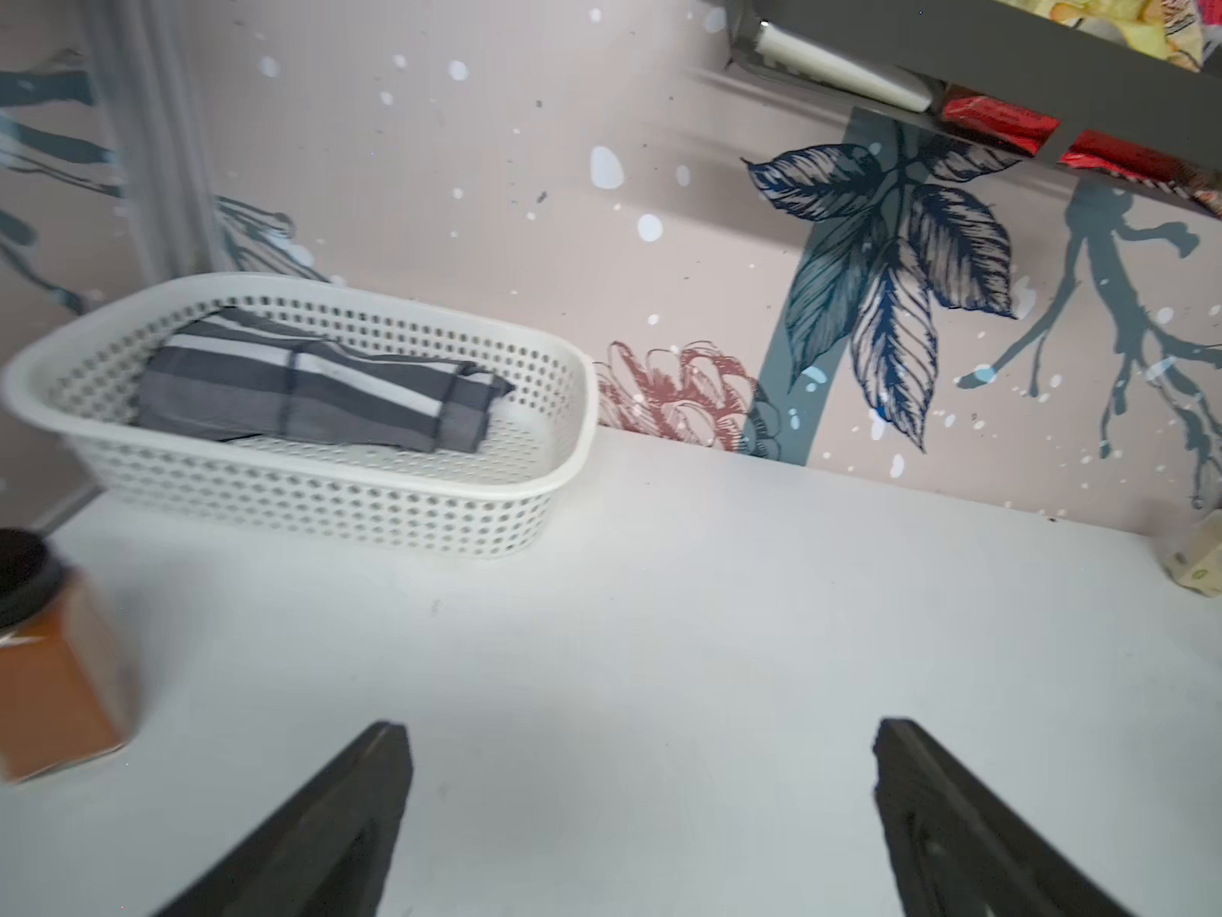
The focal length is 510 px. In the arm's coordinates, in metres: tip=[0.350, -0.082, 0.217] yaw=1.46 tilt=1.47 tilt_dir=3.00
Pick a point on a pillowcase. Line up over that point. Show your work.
Pillowcase: at (315, 389)
Going straight down, the gripper lands: below the picture
Gap right in the picture ≈ -0.227 m
Gap up in the picture ≈ 0.306 m
Picture right, in the arm's axes = (cos(yaw), sin(yaw)) = (cos(1.46), sin(1.46)) = (0.111, 0.994)
Picture up, in the arm's axes = (-sin(yaw), cos(yaw)) = (-0.994, 0.111)
Move = gap right * picture right + gap up * picture up = -0.227 * (0.111, 0.994) + 0.306 * (-0.994, 0.111) = (-0.329, -0.192) m
Target = tip + move = (0.350, -0.082) + (-0.329, -0.192) = (0.021, -0.274) m
Length of the move = sqrt((-0.329)^2 + (-0.192)^2) = 0.381 m
Lined up before the move (within 0.02 m)? 0.381 >= 0.02, so no
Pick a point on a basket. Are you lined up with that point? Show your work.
Basket: at (301, 502)
Going straight down, the gripper lands: below the picture
Gap right in the picture ≈ -0.188 m
Gap up in the picture ≈ 0.208 m
Picture right, in the arm's axes = (cos(yaw), sin(yaw)) = (cos(1.46), sin(1.46)) = (0.111, 0.994)
Picture up, in the arm's axes = (-sin(yaw), cos(yaw)) = (-0.994, 0.111)
Move = gap right * picture right + gap up * picture up = -0.188 * (0.111, 0.994) + 0.208 * (-0.994, 0.111) = (-0.228, -0.164) m
Target = tip + move = (0.350, -0.082) + (-0.228, -0.164) = (0.122, -0.246) m
Length of the move = sqrt((-0.228)^2 + (-0.164)^2) = 0.281 m
Lined up (within 0.02 m)? 0.281 >= 0.02, so no
